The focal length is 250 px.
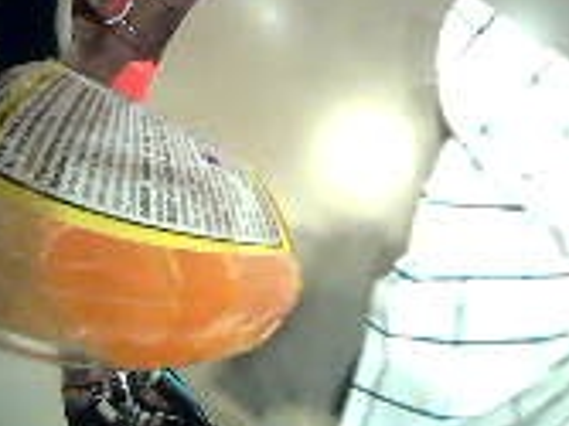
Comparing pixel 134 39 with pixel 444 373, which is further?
pixel 134 39

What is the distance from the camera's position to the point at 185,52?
311 millimetres

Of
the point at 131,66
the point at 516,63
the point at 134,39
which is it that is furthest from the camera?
the point at 134,39

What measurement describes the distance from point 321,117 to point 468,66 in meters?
0.13

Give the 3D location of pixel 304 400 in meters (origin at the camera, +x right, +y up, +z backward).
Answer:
(0.011, -0.172, -0.208)

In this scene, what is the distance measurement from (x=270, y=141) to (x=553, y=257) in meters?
0.27

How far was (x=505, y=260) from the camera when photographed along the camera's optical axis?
146 millimetres

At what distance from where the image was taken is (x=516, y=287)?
0.456 feet

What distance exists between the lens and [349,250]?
20.5cm

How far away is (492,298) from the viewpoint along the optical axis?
0.15 meters

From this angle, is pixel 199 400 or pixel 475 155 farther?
pixel 199 400

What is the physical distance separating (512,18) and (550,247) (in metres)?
0.24

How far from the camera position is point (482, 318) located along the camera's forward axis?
0.14 metres

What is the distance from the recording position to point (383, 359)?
17.6 centimetres

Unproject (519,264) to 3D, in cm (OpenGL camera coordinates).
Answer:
(17.2, -4.5, -14.1)

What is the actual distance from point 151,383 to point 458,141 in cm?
54.7

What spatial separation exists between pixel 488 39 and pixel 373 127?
0.12m

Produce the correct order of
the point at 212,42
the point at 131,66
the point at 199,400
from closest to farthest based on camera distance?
1. the point at 199,400
2. the point at 212,42
3. the point at 131,66

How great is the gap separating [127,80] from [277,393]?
1.17m

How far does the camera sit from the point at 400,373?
0.16 meters

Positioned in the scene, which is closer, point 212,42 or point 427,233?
point 427,233

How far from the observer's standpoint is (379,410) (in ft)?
0.53

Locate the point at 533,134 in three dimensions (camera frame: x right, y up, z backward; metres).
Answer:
(0.173, 0.052, -0.122)
